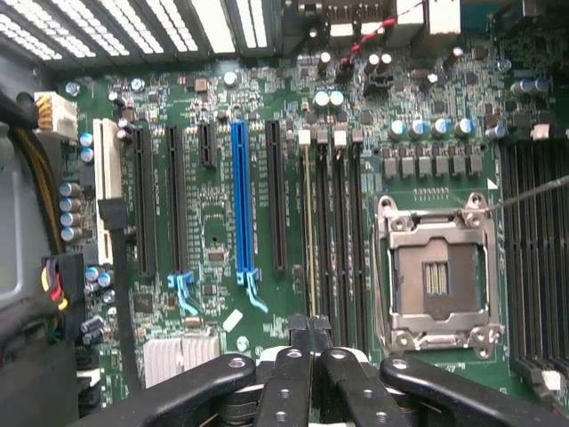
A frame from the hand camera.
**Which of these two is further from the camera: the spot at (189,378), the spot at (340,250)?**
the spot at (340,250)

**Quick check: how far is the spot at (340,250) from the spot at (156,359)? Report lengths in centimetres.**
13.0 cm

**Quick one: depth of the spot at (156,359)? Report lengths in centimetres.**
21.1 cm

